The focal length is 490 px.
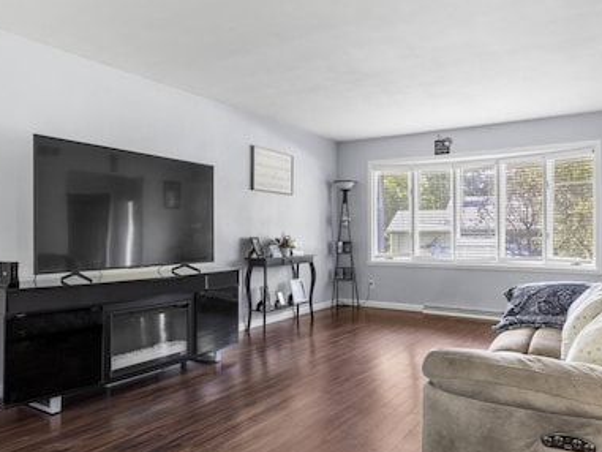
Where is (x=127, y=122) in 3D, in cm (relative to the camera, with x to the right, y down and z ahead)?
(-145, -87, 425)

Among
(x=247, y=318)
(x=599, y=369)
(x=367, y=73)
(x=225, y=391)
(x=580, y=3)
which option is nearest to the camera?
(x=599, y=369)

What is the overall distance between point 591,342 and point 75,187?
3088 millimetres

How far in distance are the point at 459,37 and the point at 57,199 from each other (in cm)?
286

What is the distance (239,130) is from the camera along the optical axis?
5441 mm

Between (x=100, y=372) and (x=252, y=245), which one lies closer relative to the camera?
(x=100, y=372)

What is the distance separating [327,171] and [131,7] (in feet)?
14.1

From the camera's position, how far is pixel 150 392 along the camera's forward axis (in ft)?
11.2

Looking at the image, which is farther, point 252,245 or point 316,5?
point 252,245

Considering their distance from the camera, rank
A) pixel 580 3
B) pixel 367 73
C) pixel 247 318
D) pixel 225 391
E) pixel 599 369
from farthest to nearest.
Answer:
pixel 247 318 > pixel 367 73 > pixel 225 391 > pixel 580 3 > pixel 599 369

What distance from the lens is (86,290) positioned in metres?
3.21

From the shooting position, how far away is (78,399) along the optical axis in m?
3.32

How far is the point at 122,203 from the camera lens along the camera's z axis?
12.0 ft

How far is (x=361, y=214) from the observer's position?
707 cm

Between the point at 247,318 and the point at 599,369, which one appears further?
the point at 247,318

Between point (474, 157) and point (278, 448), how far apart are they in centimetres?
481

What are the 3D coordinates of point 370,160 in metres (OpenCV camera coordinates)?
(1.00, -0.93, 7.01)

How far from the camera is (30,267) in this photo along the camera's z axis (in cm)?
357

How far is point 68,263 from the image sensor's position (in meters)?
3.31

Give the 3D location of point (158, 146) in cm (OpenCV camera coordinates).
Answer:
(-126, -71, 452)

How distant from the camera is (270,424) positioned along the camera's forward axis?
282 centimetres

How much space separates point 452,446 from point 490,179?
521 cm

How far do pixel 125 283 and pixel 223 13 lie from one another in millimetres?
1879
